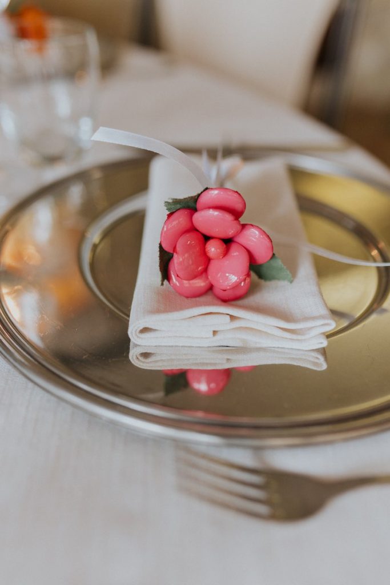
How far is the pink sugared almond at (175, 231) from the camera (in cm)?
42.8
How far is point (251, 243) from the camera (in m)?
0.432
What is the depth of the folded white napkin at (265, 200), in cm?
41.9
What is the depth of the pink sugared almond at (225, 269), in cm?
42.8
